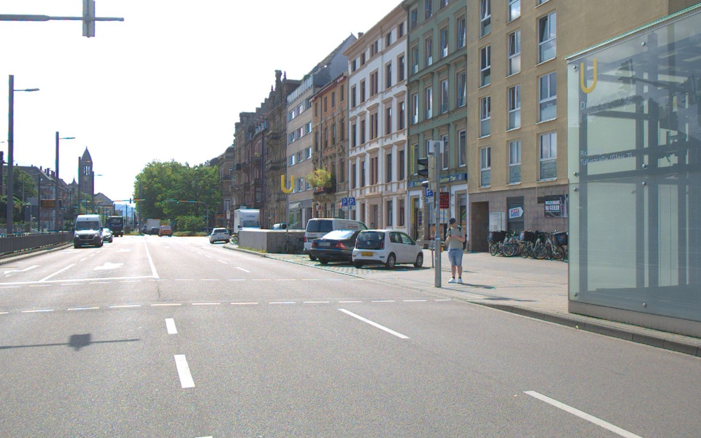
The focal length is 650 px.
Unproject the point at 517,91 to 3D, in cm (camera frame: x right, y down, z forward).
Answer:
(864, -631, 3339)

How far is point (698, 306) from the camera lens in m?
8.73

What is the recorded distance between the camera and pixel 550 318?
10.8 meters

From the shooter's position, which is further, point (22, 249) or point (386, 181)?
point (386, 181)

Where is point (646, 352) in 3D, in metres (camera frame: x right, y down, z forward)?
(3.68, 1.59, 7.99)

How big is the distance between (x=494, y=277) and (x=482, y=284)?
356cm

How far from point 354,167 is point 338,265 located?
35180 millimetres

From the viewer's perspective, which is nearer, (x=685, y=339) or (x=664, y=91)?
(x=685, y=339)

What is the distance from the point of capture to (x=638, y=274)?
32.0ft

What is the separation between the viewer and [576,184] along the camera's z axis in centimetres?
1105

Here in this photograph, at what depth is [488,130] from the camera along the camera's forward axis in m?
36.2

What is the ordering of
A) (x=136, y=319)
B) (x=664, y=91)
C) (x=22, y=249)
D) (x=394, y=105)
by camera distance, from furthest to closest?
1. (x=394, y=105)
2. (x=22, y=249)
3. (x=136, y=319)
4. (x=664, y=91)

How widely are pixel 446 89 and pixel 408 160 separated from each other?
7.44m

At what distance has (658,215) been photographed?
30.9ft

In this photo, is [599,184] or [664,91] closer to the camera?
[664,91]

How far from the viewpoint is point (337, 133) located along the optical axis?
64.3 m

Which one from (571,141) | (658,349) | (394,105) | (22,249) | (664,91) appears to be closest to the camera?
(658,349)

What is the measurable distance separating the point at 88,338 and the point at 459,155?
3388 centimetres

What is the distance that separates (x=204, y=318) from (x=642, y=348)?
6.43 m

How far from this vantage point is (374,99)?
176ft

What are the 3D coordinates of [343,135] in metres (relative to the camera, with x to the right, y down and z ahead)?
(-0.71, -7.80, 63.46)

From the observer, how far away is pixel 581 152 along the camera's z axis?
36.1 feet

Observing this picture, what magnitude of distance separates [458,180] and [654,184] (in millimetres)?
30367
